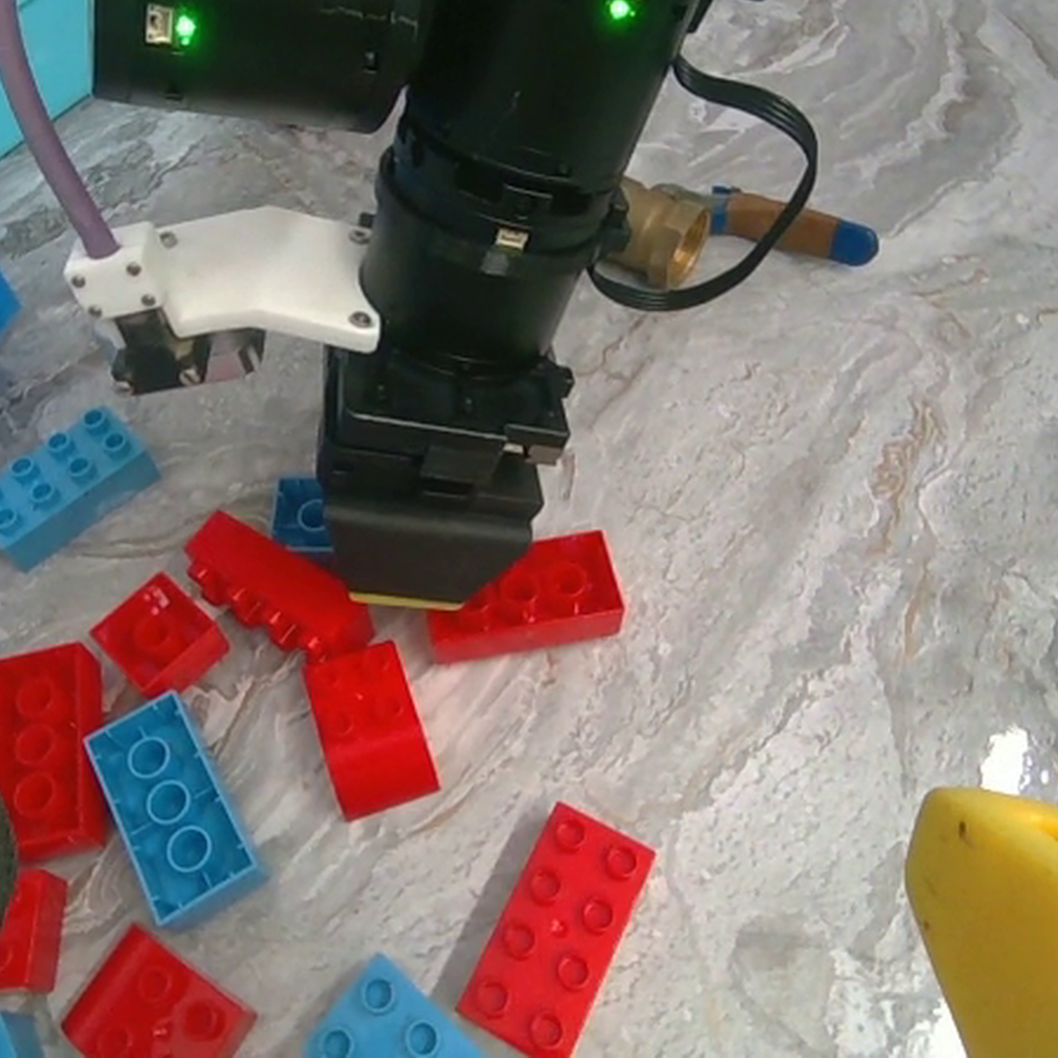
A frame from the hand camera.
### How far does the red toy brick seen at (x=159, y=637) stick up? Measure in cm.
2.2 cm

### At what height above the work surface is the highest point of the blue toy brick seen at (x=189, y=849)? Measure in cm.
2.3 cm

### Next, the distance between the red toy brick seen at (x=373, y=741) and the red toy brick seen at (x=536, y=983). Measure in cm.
8.3 cm

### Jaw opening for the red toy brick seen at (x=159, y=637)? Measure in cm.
3.2 cm

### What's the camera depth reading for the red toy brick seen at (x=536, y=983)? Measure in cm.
24.7 cm

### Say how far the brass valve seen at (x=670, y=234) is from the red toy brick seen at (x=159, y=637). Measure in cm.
25.8 cm

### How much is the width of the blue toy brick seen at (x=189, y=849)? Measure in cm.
3.3 cm

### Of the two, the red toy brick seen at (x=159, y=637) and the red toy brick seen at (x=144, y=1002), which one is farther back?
The red toy brick seen at (x=159, y=637)

